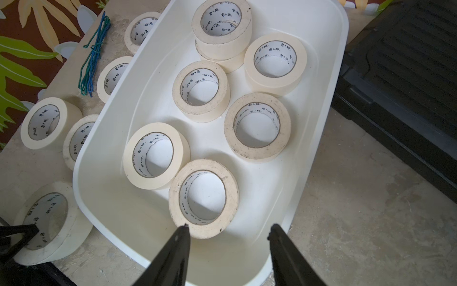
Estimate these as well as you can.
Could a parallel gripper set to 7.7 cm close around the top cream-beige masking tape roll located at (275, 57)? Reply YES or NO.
NO.
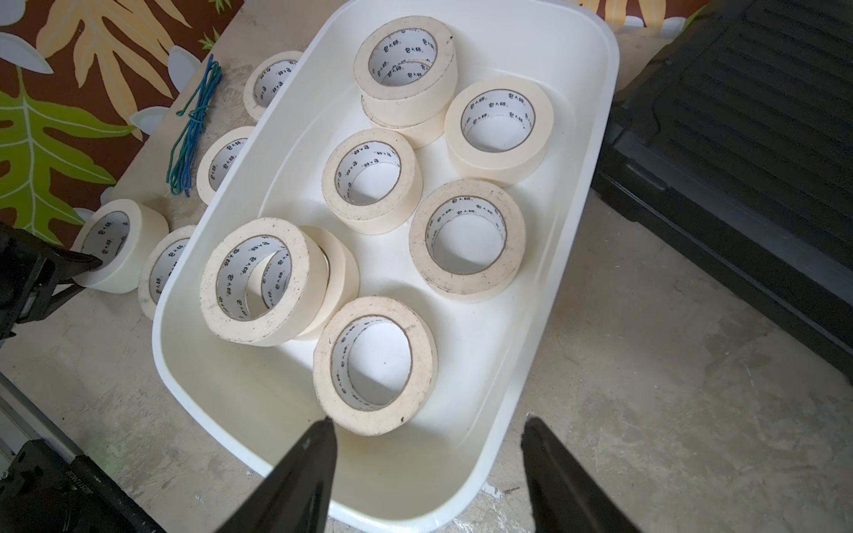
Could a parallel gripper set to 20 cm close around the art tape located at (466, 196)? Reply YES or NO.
YES.
